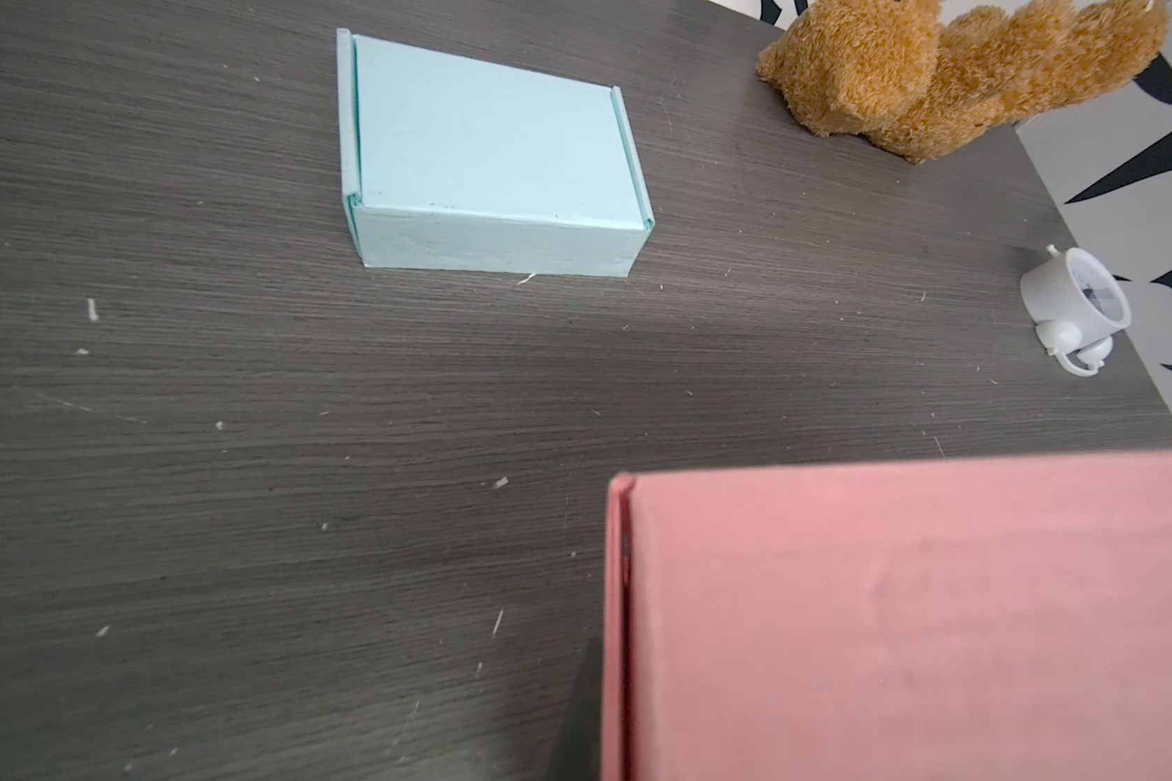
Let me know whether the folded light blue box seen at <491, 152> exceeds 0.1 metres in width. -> Yes
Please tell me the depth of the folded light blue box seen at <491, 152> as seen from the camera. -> About 0.244 metres
